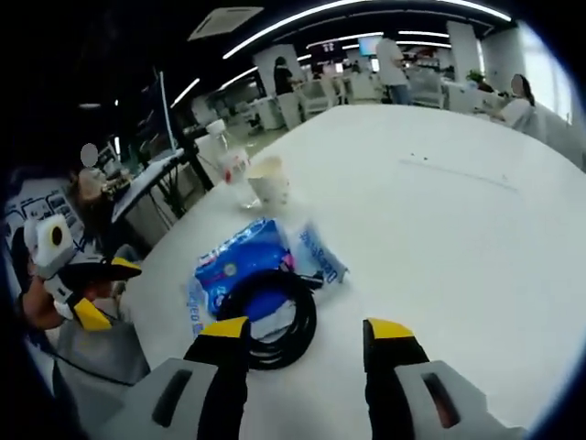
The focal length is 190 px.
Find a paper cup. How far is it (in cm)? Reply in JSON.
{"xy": [265, 176], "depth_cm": 26.9}
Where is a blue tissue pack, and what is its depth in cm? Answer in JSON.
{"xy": [259, 247], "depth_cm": 24.2}
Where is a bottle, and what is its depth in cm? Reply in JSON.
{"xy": [233, 159], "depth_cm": 30.1}
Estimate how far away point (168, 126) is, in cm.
35.1
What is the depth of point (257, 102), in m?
3.144
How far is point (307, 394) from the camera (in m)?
0.130
